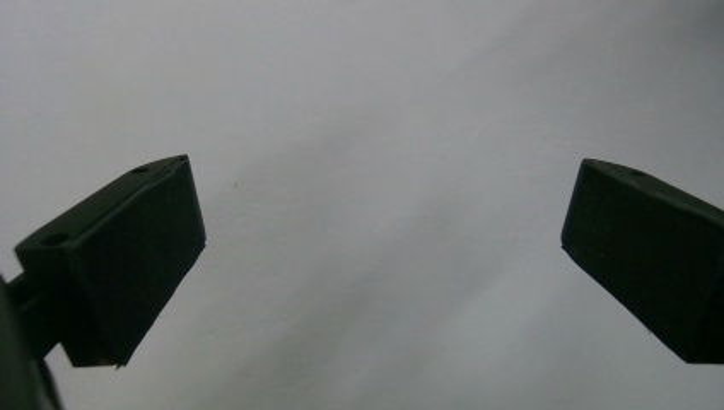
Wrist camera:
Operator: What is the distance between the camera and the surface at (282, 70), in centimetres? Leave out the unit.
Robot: 21.9
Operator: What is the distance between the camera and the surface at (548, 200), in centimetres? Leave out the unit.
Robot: 17.8
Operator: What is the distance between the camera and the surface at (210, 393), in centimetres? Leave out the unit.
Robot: 14.0
